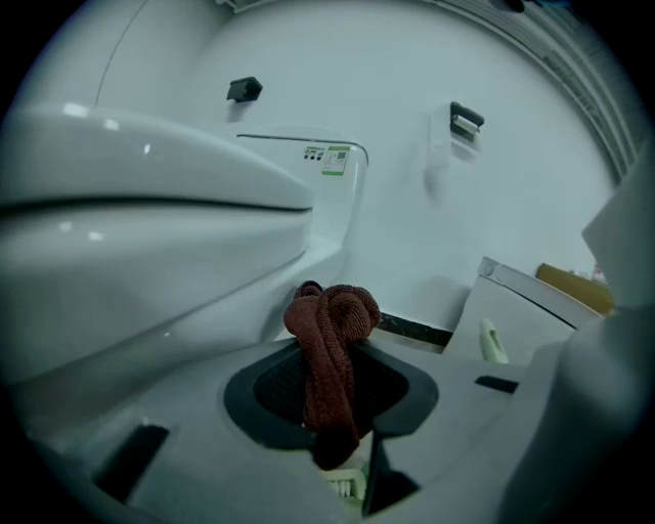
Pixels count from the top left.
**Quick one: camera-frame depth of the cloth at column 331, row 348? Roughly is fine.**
0.08 metres

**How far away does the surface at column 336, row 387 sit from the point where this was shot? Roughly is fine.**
0.07 metres

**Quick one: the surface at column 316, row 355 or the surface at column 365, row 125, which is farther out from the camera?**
The surface at column 365, row 125

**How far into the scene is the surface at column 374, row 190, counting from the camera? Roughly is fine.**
0.62 metres

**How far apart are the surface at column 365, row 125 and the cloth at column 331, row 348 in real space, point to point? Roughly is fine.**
0.82 metres

